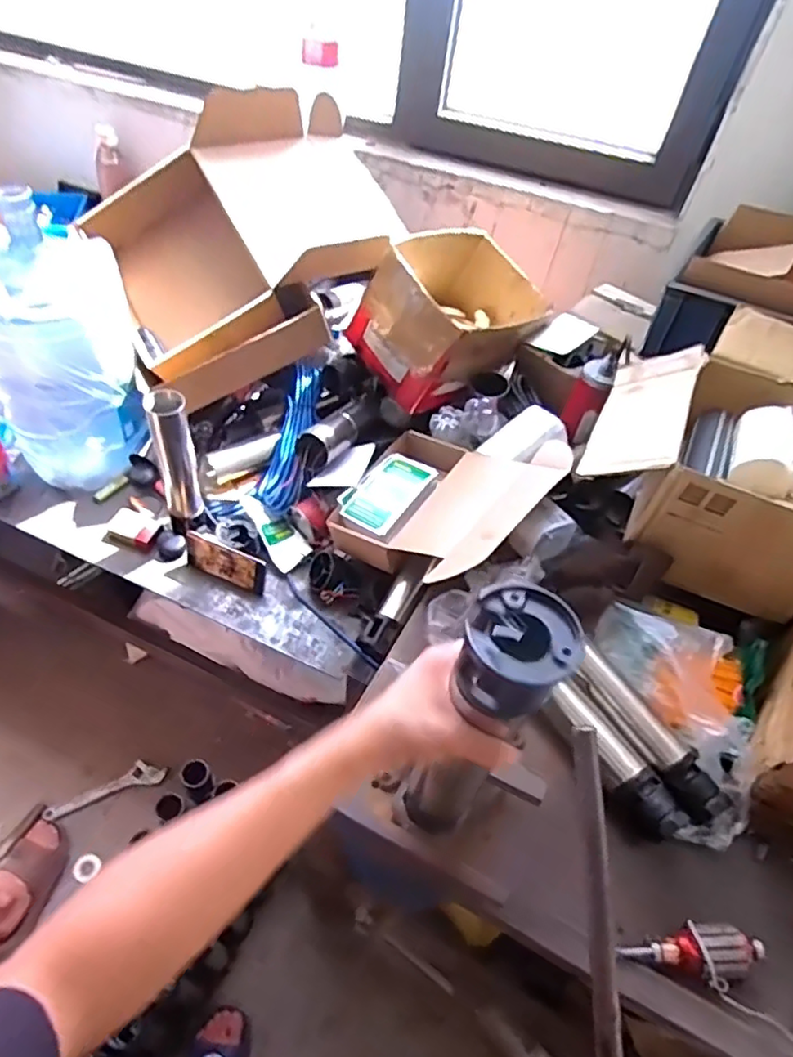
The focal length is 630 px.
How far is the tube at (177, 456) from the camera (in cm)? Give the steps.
Edge pixels: (160, 386), (189, 524)
True size across the view ≈ 24.7 cm
Size in pixels = sqrt((189 - 160)^2 + (524 - 386)^2) = 141 px
Distance from the camera = focal length * true size / size in pixels = 630 * 24.7 / 141 = 110.4 cm
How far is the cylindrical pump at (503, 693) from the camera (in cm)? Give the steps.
Edge pixels: (567, 605), (404, 818)
True size across the view ≈ 22.7 cm
Size in pixels = sqrt((567 - 404)^2 + (818 - 605)^2) = 268 px
Distance from the camera = focal length * true size / size in pixels = 630 * 22.7 / 268 = 53.4 cm
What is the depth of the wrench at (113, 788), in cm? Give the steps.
Edge pixels: (42, 815), (168, 770)
True size across the view ≈ 32.1 cm
Size in pixels = sqrt((168 - 42)^2 + (815 - 770)^2) = 134 px
Distance from the camera = focal length * true size / size in pixels = 630 * 32.1 / 134 = 150.9 cm
